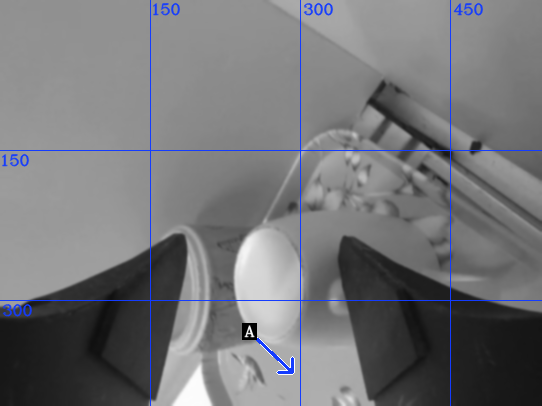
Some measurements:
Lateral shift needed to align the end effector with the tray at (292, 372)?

23 millimeters right

